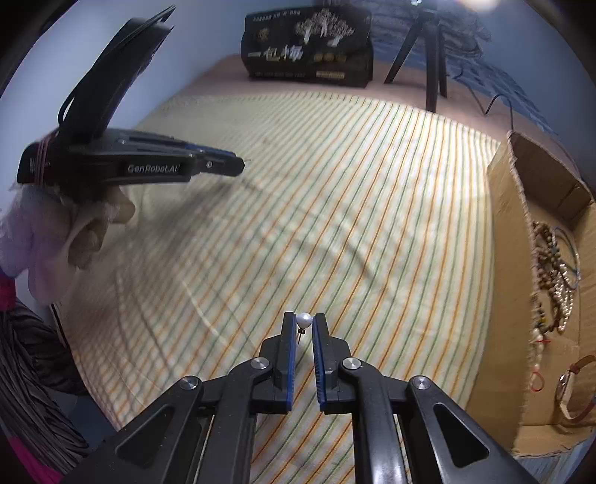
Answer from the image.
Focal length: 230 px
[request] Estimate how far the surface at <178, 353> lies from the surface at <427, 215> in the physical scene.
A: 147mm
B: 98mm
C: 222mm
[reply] C
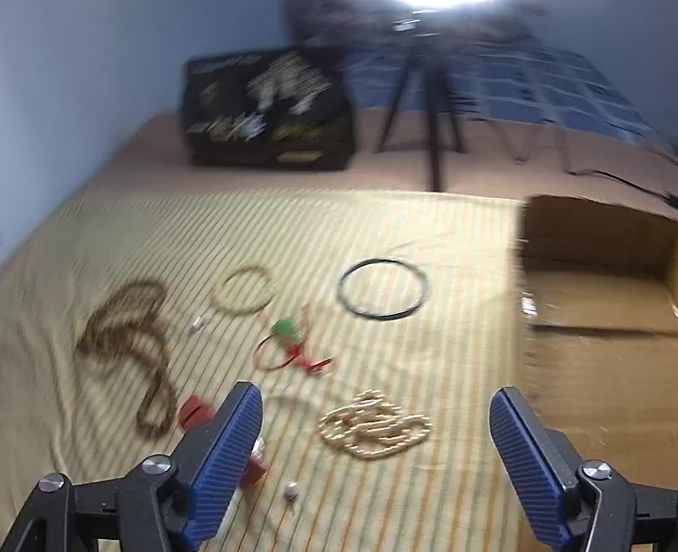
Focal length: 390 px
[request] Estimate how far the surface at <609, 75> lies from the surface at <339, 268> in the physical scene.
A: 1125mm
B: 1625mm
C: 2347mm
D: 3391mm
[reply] B
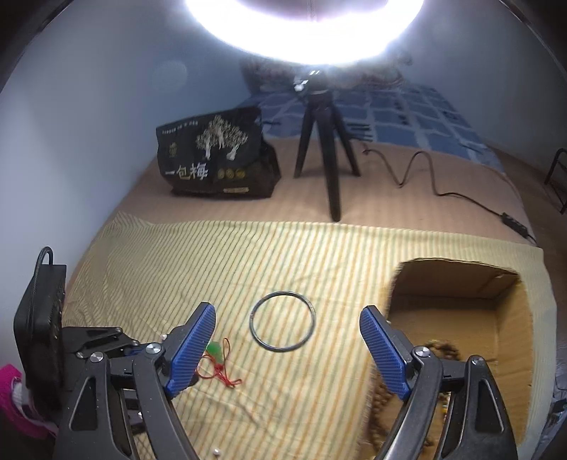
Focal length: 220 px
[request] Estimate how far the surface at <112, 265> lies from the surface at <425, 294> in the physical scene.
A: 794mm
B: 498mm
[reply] B
